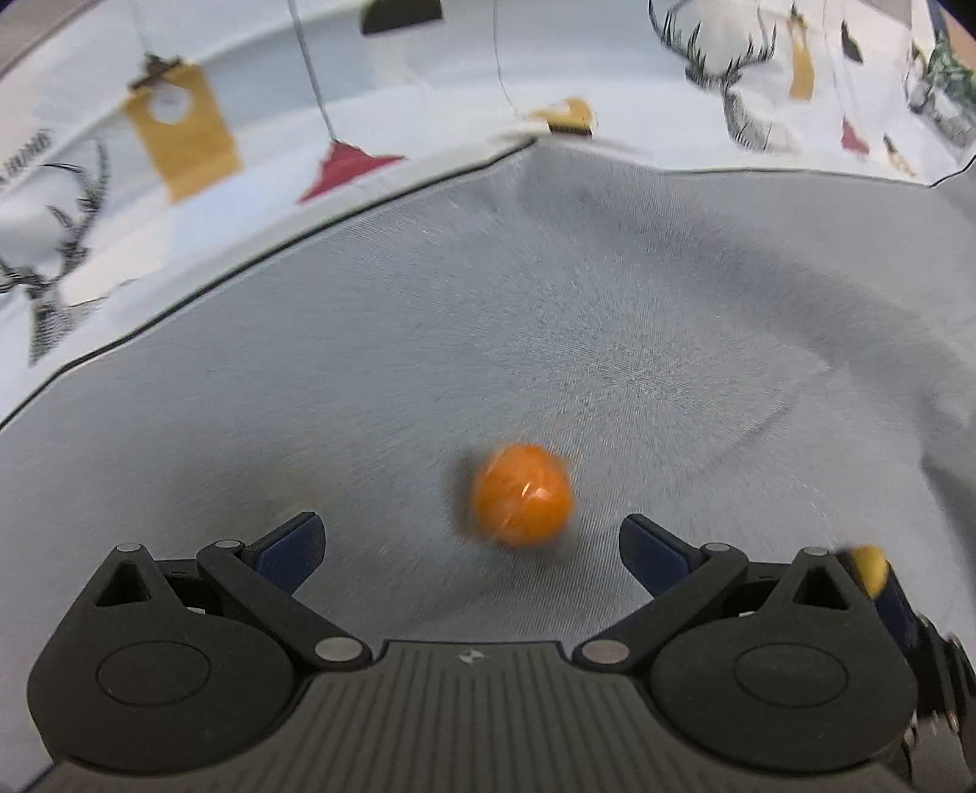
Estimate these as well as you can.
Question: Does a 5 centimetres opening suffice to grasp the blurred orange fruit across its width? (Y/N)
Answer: Y

